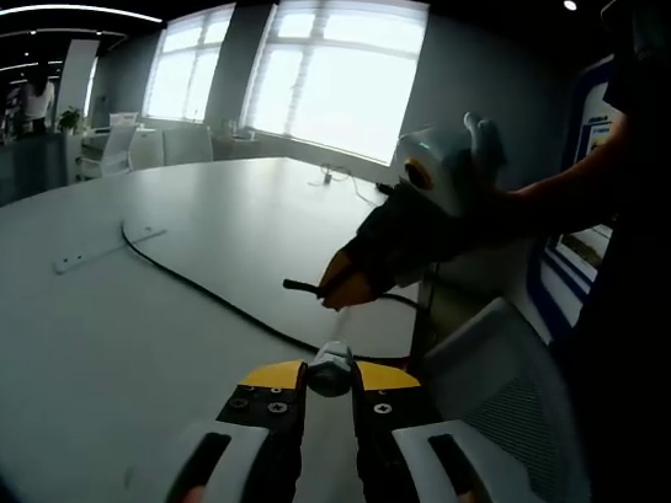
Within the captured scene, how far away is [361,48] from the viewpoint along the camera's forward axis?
2018mm

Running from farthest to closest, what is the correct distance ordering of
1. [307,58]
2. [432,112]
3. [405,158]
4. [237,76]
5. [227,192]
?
[237,76], [307,58], [432,112], [227,192], [405,158]

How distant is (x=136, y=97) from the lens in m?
3.213

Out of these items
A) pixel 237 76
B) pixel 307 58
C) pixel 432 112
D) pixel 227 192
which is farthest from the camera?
pixel 237 76

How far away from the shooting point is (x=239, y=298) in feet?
1.340

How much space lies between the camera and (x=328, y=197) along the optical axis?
1.176m

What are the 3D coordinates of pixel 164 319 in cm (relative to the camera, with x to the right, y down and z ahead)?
(-24.7, 10.0, 31.0)

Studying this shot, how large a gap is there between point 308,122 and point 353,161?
0.680 m

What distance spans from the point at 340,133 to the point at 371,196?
4.178 ft

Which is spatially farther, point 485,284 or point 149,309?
point 485,284

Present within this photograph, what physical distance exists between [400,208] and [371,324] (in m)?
0.269

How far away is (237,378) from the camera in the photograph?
0.895 ft

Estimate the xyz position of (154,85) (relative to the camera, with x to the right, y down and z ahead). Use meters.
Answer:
(-3.147, -2.901, 3.026)

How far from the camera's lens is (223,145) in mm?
2249

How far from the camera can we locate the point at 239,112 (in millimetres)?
2683

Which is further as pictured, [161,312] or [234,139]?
[234,139]

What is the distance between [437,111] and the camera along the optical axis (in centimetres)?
193.6

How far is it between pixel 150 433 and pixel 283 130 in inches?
113.76

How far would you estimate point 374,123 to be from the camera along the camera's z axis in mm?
2260

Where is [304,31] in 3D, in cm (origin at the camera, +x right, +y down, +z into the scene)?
(-32.3, -245.6, 212.2)

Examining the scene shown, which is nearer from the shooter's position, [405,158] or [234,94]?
[405,158]

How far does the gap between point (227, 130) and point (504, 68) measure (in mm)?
3023

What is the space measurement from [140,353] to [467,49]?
2795 mm
